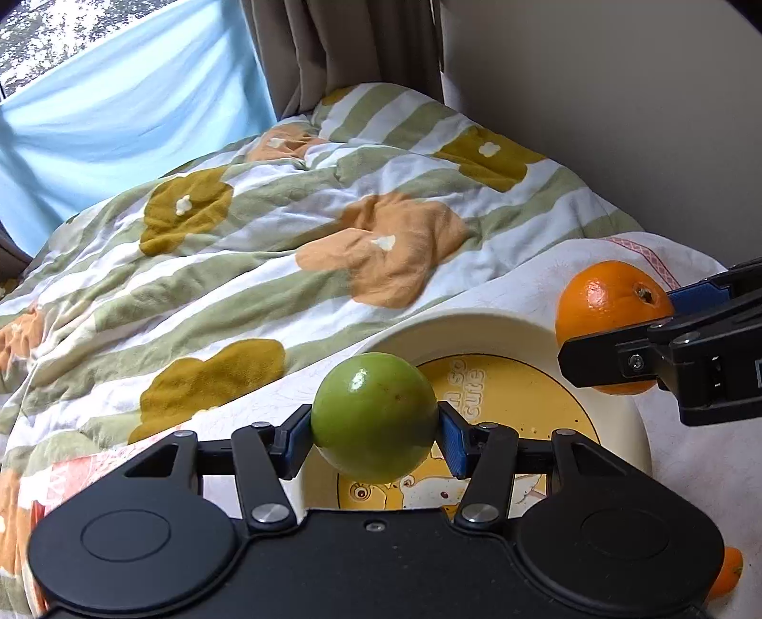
- Estimate the camera's range to the cloth at pixel (315, 48). Report lengths in inches. Number only.
= 29.9
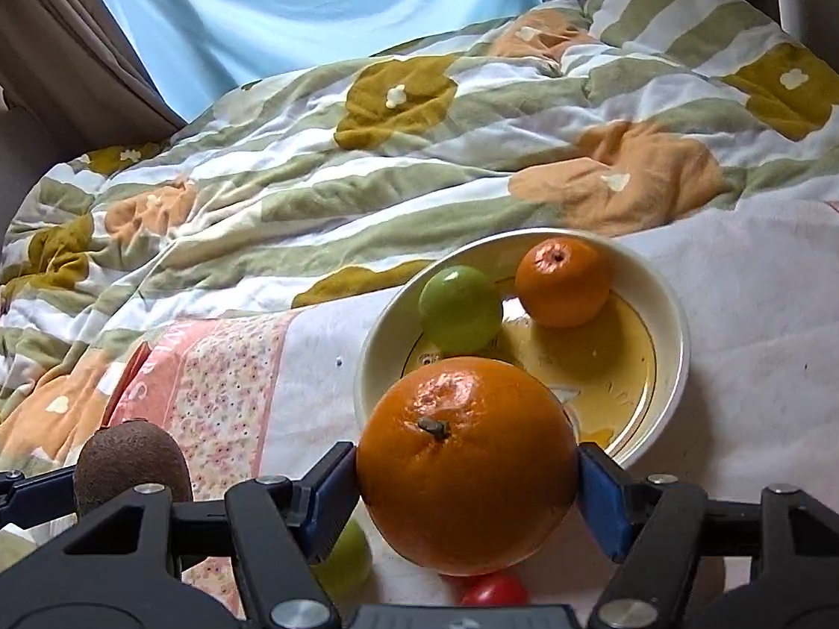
- Estimate the camera's range to the big orange at pixel (468, 454). Report lengths in inches. Number only.
= 4.6
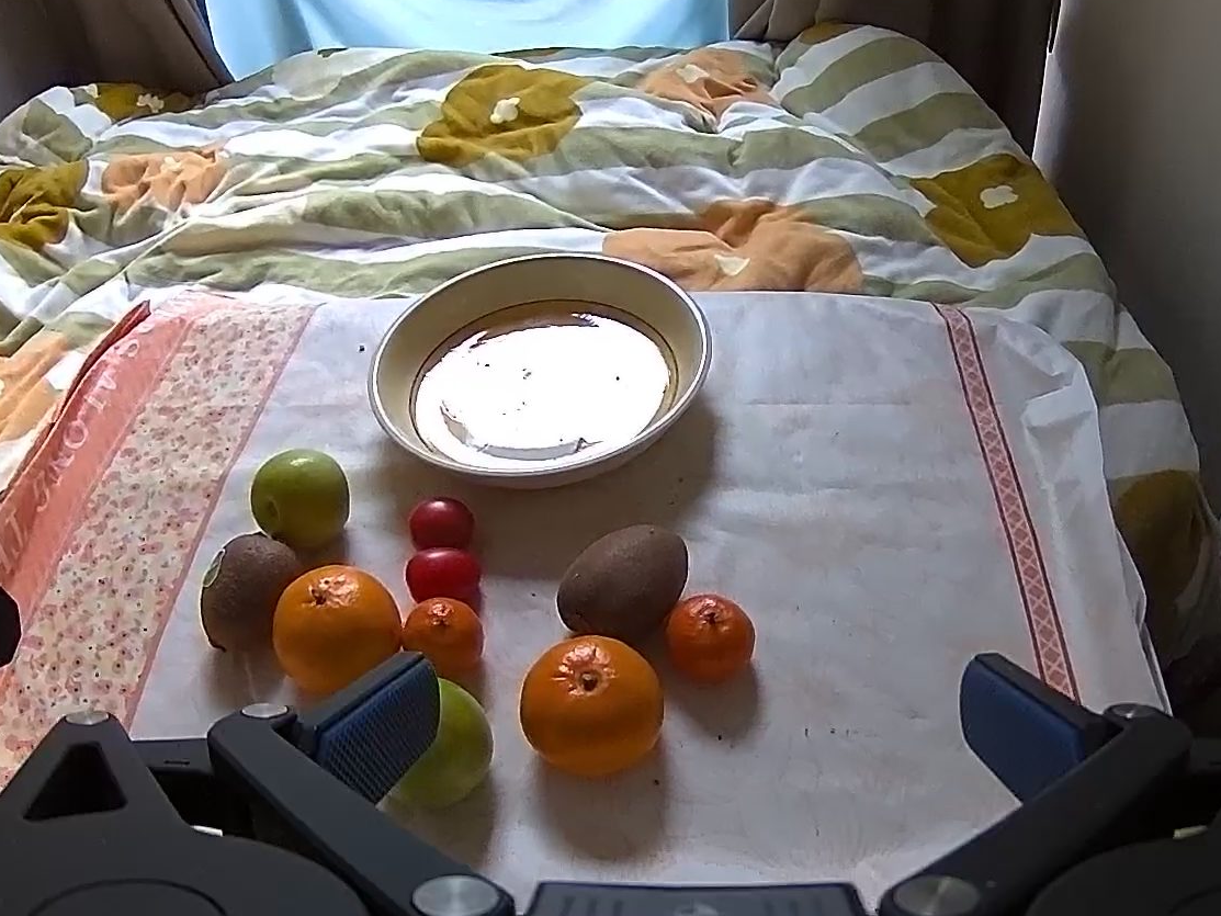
- Estimate the camera's range to the big orange at pixel (592, 696). Report lengths in inches. Number only.
= 12.2
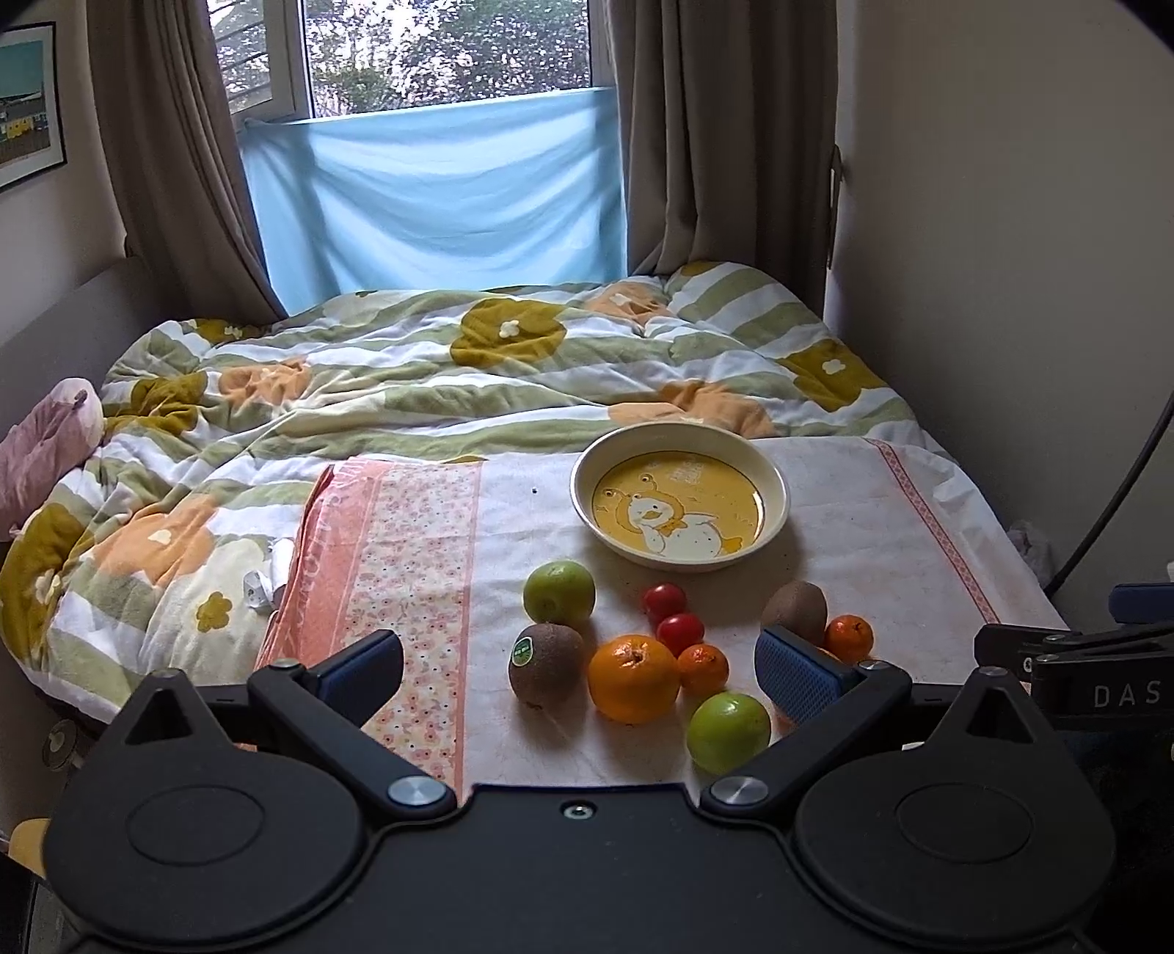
- Estimate the camera's range to the cloth at pixel (727, 87). Report lengths in inches. Number only.
= 41.0
